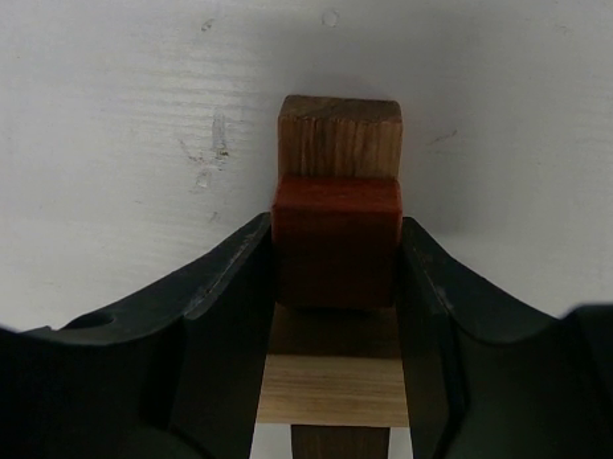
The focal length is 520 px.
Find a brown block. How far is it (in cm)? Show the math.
Location: (329, 135)
Endpoints: (279, 135), (401, 140)
Apparent span = √((401 - 279)² + (140 - 135)²) = 122 px
Physical span ≈ 2.9 cm
Depth = focal length × physical span / apparent span = 520 × 2.9 / 122 = 12.4 cm
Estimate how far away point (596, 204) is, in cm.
14.8
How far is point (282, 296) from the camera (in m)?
0.130
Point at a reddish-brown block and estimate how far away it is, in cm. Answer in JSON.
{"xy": [335, 225], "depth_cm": 12.0}
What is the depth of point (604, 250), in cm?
15.5
